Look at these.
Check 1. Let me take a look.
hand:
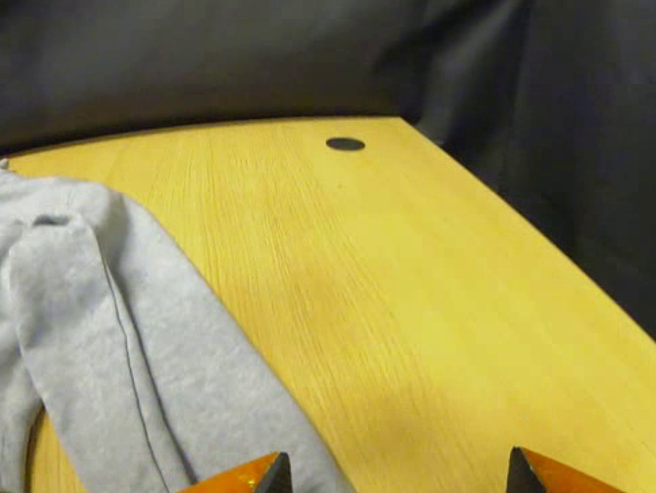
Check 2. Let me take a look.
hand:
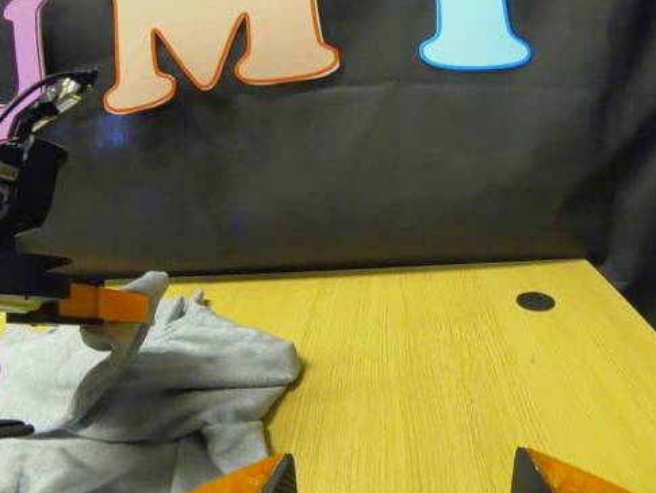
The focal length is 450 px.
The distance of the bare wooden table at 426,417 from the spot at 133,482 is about 287 millimeters.
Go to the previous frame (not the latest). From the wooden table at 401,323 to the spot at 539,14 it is 763 millimeters.
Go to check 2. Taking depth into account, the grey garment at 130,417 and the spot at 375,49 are 610 millimeters apart.
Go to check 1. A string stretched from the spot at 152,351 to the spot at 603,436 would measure 293 millimeters.
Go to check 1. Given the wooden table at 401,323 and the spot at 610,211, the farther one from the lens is the spot at 610,211.
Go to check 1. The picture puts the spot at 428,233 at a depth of 405 millimeters.
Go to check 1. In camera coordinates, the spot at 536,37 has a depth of 682 millimeters.
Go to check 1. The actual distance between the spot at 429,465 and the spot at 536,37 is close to 841 millimeters.
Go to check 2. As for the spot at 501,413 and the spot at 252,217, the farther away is the spot at 252,217.
